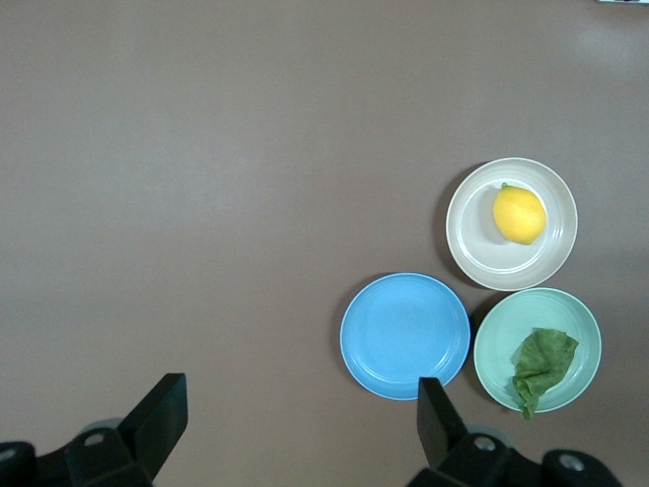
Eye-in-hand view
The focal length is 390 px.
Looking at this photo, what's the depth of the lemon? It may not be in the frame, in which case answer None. 54.6 centimeters
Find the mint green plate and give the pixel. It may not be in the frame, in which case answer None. 580,317
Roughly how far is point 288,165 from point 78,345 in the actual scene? 43.6 centimeters
